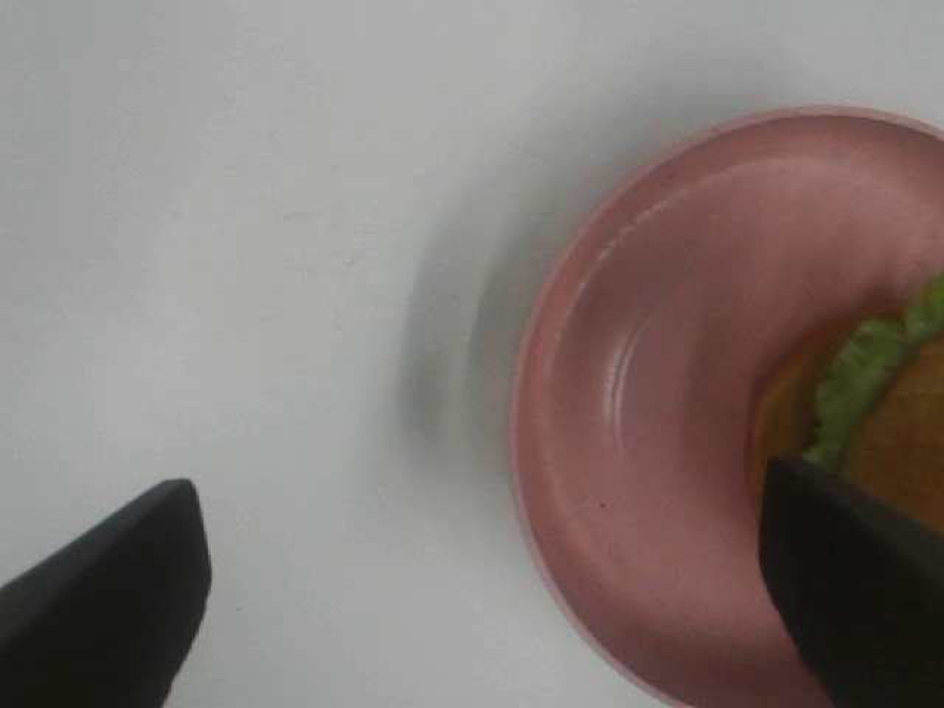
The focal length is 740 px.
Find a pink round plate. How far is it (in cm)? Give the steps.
Position in the image: (782, 221)
Edges: (634, 677), (784, 111)
Span in pixels = √((784 − 634)² + (677 − 111)²) = 586 px
Real span ≈ 18.5 cm
Depth = focal length × real span ÷ span in pixels = 740 × 18.5 ÷ 586 = 23.4 cm
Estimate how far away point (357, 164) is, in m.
0.244
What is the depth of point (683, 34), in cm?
25.7
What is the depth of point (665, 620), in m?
0.252
